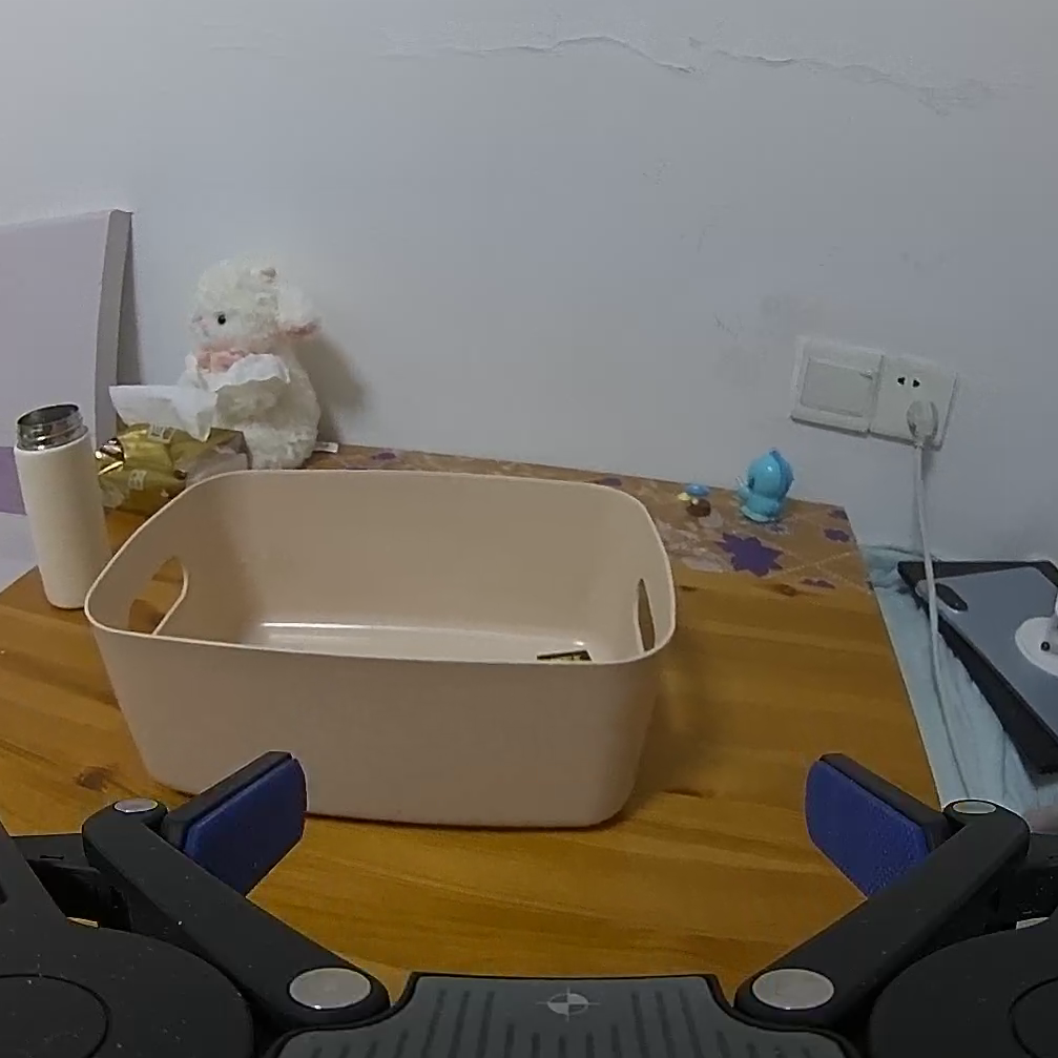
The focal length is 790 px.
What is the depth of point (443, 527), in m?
0.51
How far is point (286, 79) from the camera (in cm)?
68.0
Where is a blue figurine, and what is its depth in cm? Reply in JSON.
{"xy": [767, 474], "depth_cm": 73.2}
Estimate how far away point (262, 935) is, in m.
0.06
